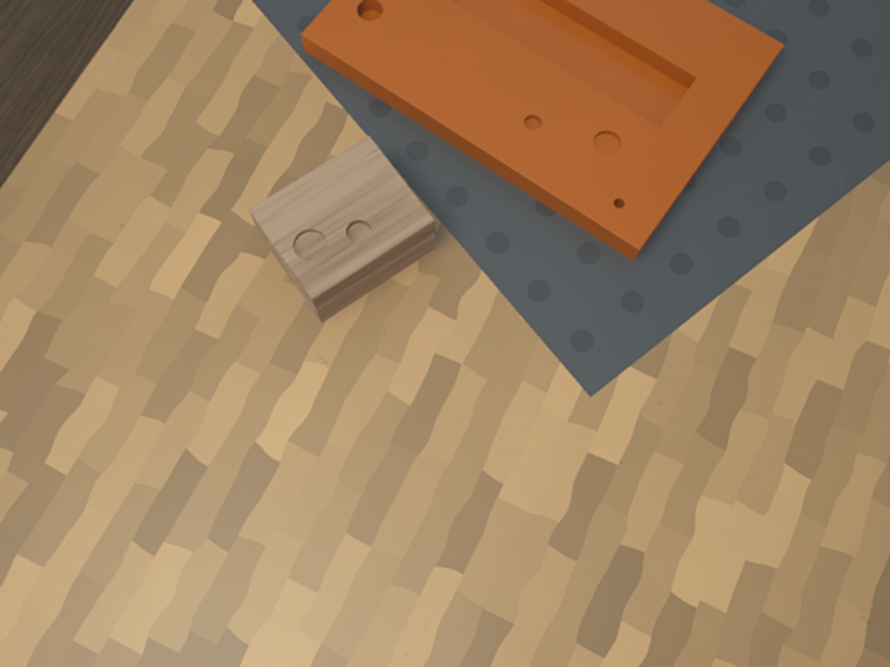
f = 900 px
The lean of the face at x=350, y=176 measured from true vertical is 90 deg.
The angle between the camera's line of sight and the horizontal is 72 deg.
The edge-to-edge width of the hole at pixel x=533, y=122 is 9 mm.
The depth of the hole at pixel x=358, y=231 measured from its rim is 4 mm.
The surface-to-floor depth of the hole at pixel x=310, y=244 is 3 mm.
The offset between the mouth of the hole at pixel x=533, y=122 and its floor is 4 mm.
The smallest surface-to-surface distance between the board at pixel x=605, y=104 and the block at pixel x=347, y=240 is 34 mm.
